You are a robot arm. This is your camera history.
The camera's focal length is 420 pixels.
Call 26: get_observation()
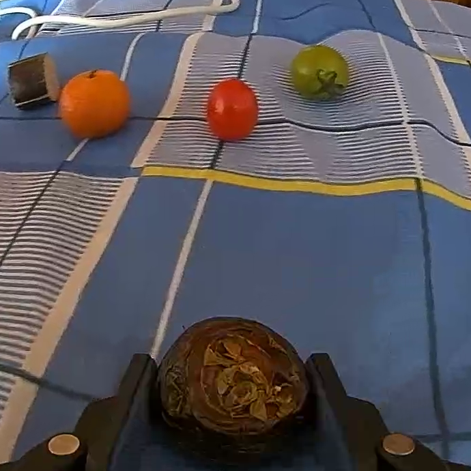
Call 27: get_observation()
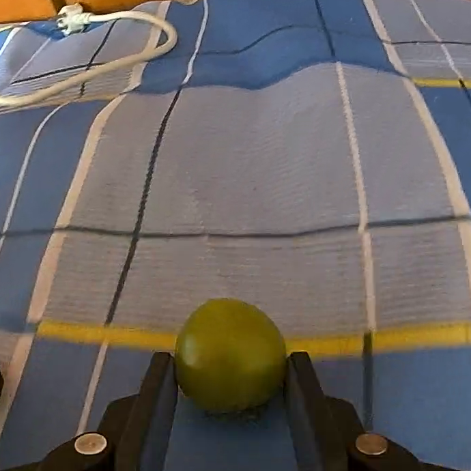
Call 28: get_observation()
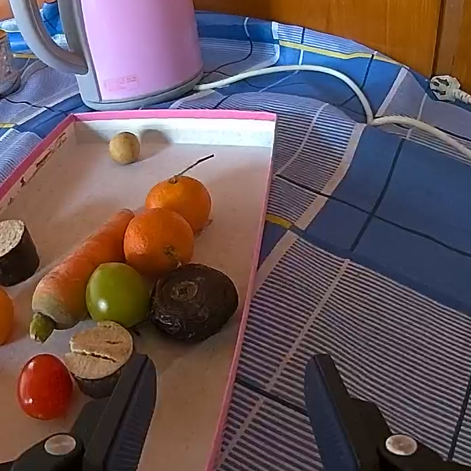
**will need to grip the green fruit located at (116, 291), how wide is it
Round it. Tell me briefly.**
That'd be about 0.03 m.

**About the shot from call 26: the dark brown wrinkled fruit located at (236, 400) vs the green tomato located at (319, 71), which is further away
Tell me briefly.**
The green tomato, I'd say.

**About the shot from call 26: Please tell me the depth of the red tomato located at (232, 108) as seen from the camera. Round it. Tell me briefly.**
Maybe 0.19 m.

